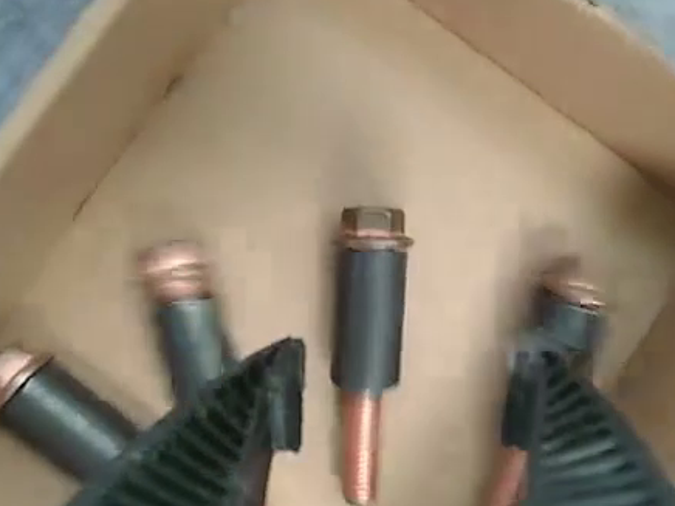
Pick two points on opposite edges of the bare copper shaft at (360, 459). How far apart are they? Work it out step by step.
Actual size ≈ 2.8 cm
Opposite edges: (360, 393), (360, 505)
Size in pixels = 505 − 393 = 112 px
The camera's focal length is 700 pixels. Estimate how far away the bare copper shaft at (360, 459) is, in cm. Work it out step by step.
Distance = focal length × actual size / size in pixels = 700 × 2.8 / 112 = 17.5 cm
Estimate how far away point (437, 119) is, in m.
0.188
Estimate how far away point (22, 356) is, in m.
0.169
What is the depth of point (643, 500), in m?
0.087
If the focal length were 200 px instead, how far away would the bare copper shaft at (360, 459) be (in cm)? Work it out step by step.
Distance = focal length × actual size / size in pixels = 200 × 2.8 / 112 = 5.0 cm
